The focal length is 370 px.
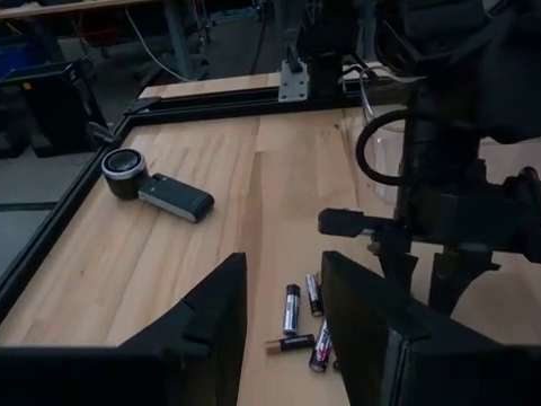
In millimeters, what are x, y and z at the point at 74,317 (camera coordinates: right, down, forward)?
(-205, 120, 366)

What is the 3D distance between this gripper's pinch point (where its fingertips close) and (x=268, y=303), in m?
0.258

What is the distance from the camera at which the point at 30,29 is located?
8.975 feet

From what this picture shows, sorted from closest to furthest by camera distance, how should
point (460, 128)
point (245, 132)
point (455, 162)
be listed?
1. point (460, 128)
2. point (455, 162)
3. point (245, 132)

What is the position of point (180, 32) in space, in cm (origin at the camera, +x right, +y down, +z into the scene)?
(-64.4, -122.4, 257.6)

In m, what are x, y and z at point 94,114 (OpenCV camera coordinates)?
(-1.137, -0.571, 2.274)

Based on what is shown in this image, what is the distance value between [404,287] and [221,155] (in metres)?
0.352

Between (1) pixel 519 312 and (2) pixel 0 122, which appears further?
(2) pixel 0 122

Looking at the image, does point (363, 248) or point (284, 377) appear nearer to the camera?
point (284, 377)

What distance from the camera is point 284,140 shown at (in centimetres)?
57.8

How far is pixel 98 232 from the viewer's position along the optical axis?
0.462 meters

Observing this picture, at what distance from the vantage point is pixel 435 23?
24.8 cm

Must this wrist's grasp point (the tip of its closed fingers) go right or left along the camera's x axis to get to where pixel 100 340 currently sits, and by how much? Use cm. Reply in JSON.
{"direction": "left", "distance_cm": 16.8}

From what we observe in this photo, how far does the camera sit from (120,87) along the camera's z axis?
3020 millimetres

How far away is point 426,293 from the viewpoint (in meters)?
0.347

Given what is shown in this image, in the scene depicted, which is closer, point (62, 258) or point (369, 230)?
point (369, 230)

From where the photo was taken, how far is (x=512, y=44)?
0.699 feet

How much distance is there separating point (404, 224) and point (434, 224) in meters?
0.042

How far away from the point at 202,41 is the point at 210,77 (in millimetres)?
672

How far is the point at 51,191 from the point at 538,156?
7.290 feet

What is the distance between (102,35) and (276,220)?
3.348 metres

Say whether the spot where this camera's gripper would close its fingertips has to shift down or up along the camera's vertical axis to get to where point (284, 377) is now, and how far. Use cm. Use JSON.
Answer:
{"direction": "down", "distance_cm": 12.4}

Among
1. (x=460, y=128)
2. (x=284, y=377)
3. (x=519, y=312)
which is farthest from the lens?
(x=519, y=312)

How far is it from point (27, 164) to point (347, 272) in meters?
2.755

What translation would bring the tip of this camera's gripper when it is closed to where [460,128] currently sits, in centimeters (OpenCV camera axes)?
(12.3, -7.0, 14.0)

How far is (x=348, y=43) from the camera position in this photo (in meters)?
0.564

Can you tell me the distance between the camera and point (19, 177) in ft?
7.124
